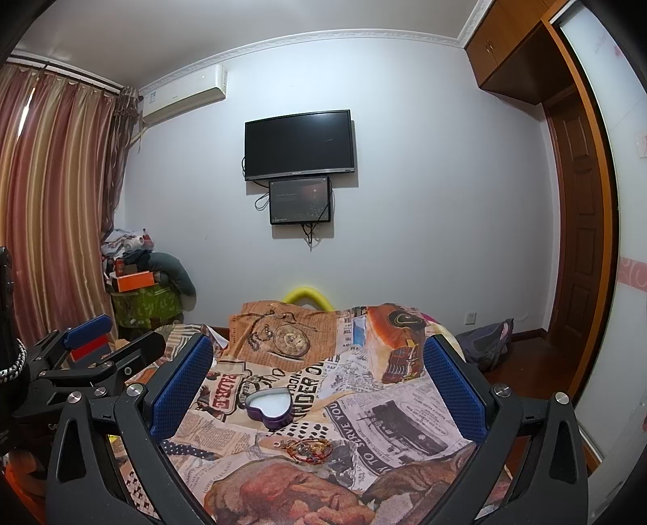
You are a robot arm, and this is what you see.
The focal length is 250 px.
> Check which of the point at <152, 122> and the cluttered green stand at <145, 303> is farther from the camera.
The point at <152, 122> is further away.
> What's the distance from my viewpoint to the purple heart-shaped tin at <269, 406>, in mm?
Its depth is about 445 mm.
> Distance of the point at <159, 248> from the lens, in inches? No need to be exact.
Around 72 in.
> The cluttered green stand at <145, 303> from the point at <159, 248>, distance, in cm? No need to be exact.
Close to 59 cm.
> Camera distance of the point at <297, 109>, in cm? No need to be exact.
I'd estimate 151 cm.
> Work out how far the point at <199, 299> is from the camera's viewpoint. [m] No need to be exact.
Its depth is about 1.85 m.
